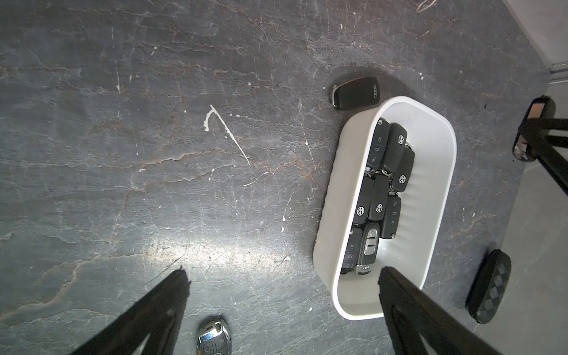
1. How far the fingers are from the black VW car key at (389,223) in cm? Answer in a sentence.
It measures 26.3 centimeters.
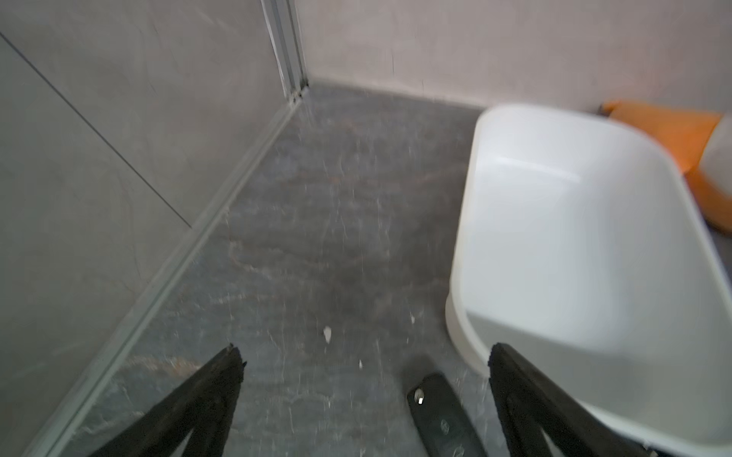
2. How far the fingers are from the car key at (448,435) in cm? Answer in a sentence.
It measures 11.7 centimeters.
